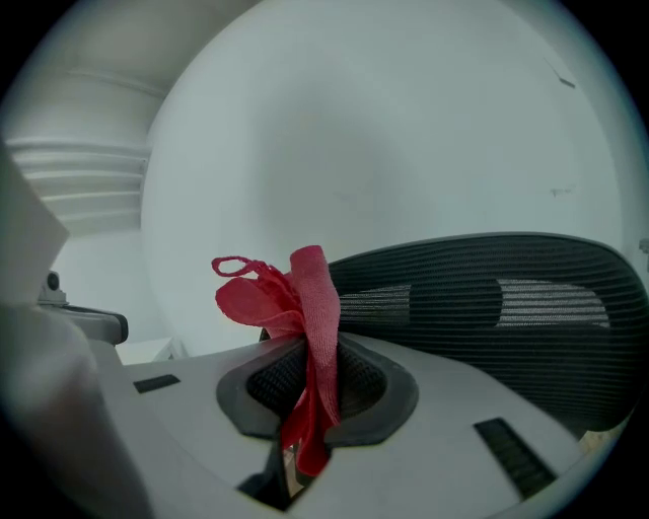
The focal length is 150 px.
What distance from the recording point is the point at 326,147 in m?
0.215

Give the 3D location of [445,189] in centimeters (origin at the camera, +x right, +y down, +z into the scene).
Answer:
(16.2, -9.1, 16.4)

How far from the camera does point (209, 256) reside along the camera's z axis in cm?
37.3

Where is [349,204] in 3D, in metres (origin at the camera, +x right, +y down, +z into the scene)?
(0.036, -0.077, 0.216)

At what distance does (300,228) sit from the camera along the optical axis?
0.252 metres

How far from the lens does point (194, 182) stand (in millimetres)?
370

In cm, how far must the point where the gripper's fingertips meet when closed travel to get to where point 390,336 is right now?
6.0

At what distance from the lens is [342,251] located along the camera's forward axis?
230 mm

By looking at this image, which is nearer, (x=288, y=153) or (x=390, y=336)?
(x=390, y=336)

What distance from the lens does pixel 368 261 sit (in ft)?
0.409

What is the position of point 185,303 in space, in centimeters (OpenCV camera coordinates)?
(-57.4, 19.3, 48.5)

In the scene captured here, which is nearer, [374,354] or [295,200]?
[374,354]

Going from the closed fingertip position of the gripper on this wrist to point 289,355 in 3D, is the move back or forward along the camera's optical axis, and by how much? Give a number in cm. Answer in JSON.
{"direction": "back", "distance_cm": 3.1}

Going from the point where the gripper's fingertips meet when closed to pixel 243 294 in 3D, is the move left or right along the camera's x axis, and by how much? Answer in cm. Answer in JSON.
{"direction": "left", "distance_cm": 5.7}

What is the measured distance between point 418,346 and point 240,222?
0.359 m

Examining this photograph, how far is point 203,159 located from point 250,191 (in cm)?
26.8

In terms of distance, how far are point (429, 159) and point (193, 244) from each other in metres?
0.629

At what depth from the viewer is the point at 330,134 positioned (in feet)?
0.684

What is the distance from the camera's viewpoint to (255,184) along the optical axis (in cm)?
27.8

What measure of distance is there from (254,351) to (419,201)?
0.234m

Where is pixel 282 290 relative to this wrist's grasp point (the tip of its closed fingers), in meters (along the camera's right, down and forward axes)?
(-0.024, -0.028, 0.002)

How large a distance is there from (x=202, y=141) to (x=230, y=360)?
607 mm

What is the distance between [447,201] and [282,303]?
231 millimetres

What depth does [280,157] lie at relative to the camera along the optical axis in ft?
0.812

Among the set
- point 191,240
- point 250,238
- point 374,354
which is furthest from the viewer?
point 191,240

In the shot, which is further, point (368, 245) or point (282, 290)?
point (368, 245)

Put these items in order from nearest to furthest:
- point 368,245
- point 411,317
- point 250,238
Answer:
1. point 411,317
2. point 368,245
3. point 250,238
